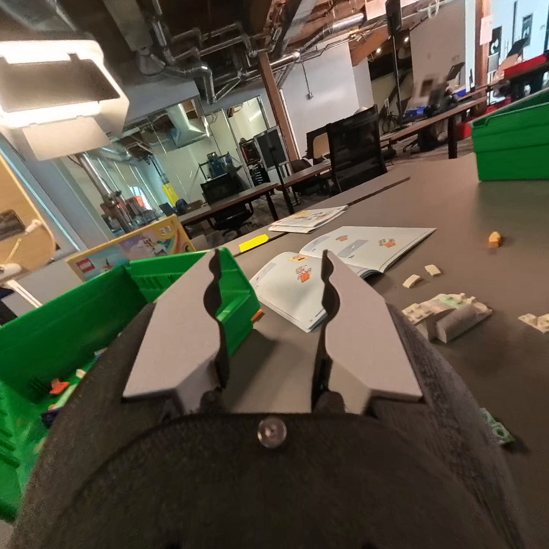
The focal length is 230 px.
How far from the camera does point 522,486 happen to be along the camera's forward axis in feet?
0.337

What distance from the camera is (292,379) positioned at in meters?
0.195

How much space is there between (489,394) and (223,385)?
0.523 feet

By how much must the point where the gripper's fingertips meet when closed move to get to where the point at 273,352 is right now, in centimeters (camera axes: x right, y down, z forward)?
(-0.1, 9.4, 7.8)

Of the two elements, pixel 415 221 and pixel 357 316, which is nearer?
pixel 357 316

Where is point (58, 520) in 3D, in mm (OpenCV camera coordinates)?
(-39, 44, 41)

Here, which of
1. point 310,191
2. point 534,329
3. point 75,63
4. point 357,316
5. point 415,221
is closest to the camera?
point 357,316

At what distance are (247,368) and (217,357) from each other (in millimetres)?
169

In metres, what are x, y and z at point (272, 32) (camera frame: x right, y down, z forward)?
(-0.042, -4.233, 4.024)

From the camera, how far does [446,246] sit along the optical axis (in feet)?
0.927

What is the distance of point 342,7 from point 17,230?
275.65 inches

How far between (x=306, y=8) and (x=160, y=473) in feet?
16.822

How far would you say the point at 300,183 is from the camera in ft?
8.303

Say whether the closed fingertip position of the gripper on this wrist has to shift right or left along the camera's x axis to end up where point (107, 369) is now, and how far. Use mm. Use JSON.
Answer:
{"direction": "left", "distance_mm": 48}

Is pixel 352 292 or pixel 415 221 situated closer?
pixel 352 292

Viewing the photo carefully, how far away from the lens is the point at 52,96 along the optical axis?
0.391m

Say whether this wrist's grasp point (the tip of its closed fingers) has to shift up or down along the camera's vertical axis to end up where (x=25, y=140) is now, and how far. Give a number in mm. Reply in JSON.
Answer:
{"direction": "up", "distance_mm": 305}

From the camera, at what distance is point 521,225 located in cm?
26.7

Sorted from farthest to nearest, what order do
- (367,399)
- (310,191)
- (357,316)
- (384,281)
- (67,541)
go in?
(310,191)
(384,281)
(357,316)
(367,399)
(67,541)

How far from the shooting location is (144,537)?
0.037m

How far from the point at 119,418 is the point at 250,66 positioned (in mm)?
6109

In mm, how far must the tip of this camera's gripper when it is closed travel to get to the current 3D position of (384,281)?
172

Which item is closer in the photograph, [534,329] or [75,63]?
[534,329]

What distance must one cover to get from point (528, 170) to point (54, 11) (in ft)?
12.140

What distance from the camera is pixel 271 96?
14.515ft

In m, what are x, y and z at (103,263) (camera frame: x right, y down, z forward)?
(-0.297, -0.019, 0.402)

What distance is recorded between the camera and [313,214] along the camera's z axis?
61.7 centimetres
